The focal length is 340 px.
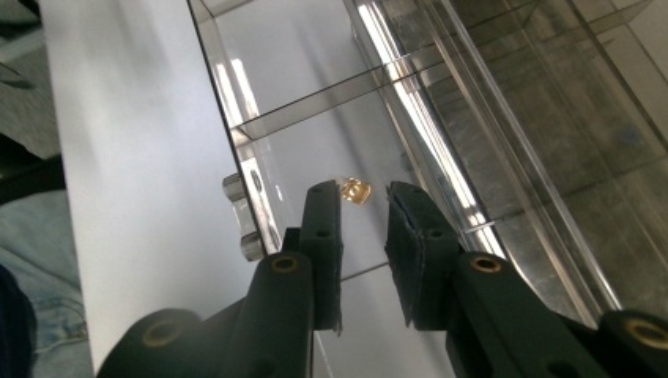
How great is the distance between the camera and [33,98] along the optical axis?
3.431 feet

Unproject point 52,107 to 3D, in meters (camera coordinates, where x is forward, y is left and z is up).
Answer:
(1.028, 0.849, 0.245)

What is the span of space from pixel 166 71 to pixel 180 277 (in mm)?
148

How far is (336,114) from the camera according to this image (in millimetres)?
226

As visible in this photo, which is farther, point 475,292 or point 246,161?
point 246,161

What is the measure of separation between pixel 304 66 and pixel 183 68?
90mm

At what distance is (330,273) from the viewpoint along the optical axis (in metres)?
0.076

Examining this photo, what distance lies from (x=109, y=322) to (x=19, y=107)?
1219mm

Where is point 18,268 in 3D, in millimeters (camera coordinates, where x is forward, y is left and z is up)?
(302, 280, -71)

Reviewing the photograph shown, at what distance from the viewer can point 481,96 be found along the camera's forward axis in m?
0.114

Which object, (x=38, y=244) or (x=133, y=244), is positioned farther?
(x=38, y=244)

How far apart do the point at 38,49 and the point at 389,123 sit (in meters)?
1.347

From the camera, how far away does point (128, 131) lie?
241 millimetres

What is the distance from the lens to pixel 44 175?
40.0 centimetres

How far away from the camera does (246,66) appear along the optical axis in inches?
9.50

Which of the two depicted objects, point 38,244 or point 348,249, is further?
point 38,244

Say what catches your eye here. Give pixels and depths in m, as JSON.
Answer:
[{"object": "small metal fitting", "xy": [251, 246], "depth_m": 0.130}]

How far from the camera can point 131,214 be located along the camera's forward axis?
227 mm
